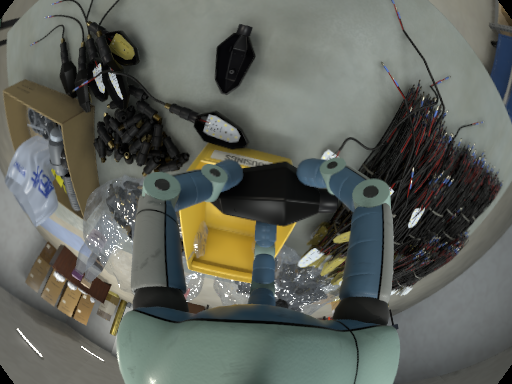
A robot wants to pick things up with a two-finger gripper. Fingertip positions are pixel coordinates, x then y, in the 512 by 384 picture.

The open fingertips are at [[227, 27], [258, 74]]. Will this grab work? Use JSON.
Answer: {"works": true}

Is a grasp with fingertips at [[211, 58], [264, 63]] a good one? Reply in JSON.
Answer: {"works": true}

